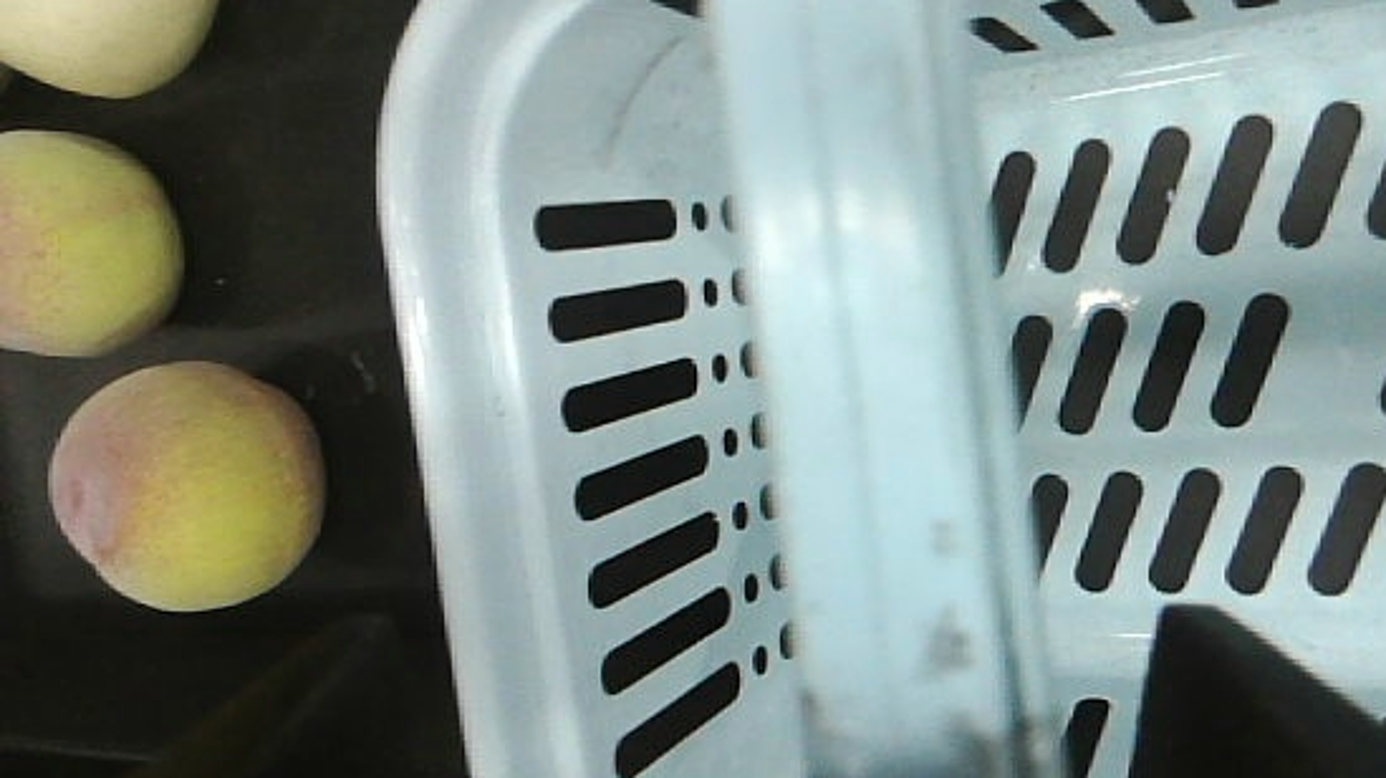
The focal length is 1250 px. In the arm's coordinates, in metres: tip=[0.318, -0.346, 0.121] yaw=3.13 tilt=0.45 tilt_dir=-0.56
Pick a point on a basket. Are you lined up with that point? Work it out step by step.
Basket: at (1288, 71)
Going straight down, the gripper lands at: (1085, 398)
Error right in the picture ≈ 0.040 m
Error up in the picture ≈ 0.076 m
Picture right, in the arm's axes = (cos(yaw), sin(yaw)) = (cos(3.13), sin(3.13)) = (-1.000, 0.012)
Picture up, in the arm's axes = (-sin(yaw), cos(yaw)) = (-0.012, -1.000)
Move = error right × picture right + error up × picture up = 0.040 × (-1.000, 0.012) + 0.076 × (-0.012, -1.000) = (-0.041, -0.076) m
New position = tip + move = (0.318, -0.346) + (-0.041, -0.076) = (0.277, -0.422) m
Length of the move = √((-0.041)² + (-0.076)²) = 0.086 m
Lined up (within 0.02 m)? 0.086 ≥ 0.02, so no
